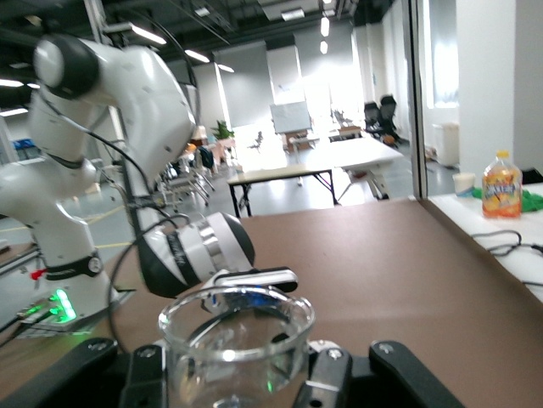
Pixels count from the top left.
> From the camera, how far is the surface at (x=371, y=223)?
(a) 43.6 inches (b) 20.1 inches (c) 94.3 inches
a
> What's the camera's distance to the surface at (x=313, y=298)?
(a) 17.3 inches (b) 6.4 inches (c) 28.6 inches (d) 10.5 inches
c
> Which has the larger distance to the camera, the surface at (x=216, y=354) or the surface at (x=166, y=272)?
(a) the surface at (x=216, y=354) (b) the surface at (x=166, y=272)
b
> Checking: how far is the surface at (x=151, y=214) from my camera right now?
(a) 31.2 inches (b) 11.3 inches (c) 18.8 inches (d) 6.8 inches
c
> Compute the depth of the surface at (x=405, y=295) in camera coordinates.
(a) 17.8 inches (b) 26.8 inches (c) 11.8 inches (d) 40.3 inches
b
> Tell me the distance from the viewpoint to the surface at (x=41, y=162).
(a) 48.1 inches (b) 27.8 inches
b
> For the log: distance between the surface at (x=371, y=223) and the surface at (x=166, y=272)?
(a) 32.3 inches (b) 276.3 inches (c) 135.1 inches (d) 66.0 inches
a
